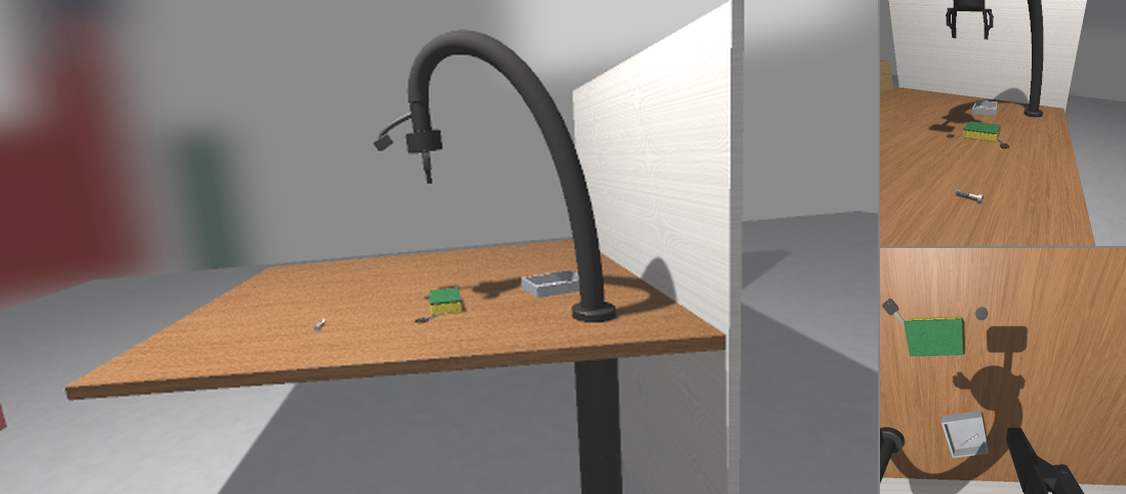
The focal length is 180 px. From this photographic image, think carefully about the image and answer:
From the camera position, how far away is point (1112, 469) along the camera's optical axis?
69.6 centimetres

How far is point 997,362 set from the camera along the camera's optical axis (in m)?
0.438

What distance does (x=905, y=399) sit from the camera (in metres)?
0.430

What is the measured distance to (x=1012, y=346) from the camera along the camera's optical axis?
0.428m

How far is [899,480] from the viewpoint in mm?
548

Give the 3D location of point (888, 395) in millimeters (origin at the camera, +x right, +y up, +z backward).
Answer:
(-294, -64, -416)

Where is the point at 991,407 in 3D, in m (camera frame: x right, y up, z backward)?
(-0.033, -0.100, -0.493)

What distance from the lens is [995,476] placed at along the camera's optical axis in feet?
2.049

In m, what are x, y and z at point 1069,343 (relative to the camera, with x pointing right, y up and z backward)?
(0.138, 0.058, -0.454)

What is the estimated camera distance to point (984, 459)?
578 mm

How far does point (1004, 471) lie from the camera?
2.031 ft

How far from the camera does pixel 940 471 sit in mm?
573
